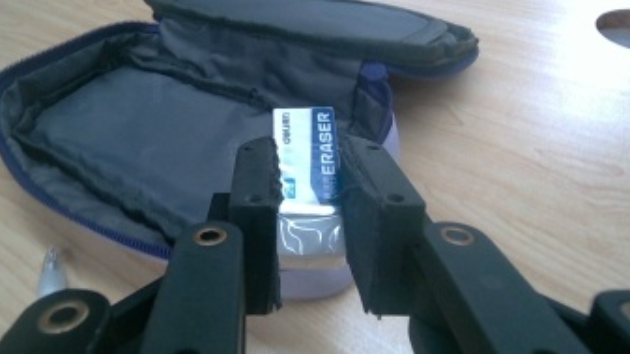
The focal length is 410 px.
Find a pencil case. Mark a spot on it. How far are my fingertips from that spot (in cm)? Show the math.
Where the fingertips would meet: at (306, 178), depth ≈ 11.2 cm
Pencil case: at (124, 113), depth ≈ 24.9 cm
Forward = object depth - fingertip depth = 24.9 - 11.2 = 13.7 cm
Right of the fingertips ≈ -10.0 cm
Down from the fingertips ≈ -3.0 cm
Distance = sqrt(forward^2 + right^2 + down^2) = sqrt(13.7^2 + (-10.0)^2 + (-3.0)^2) = 17.2 cm
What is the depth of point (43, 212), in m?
0.218
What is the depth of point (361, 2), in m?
0.279
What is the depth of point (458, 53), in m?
0.209
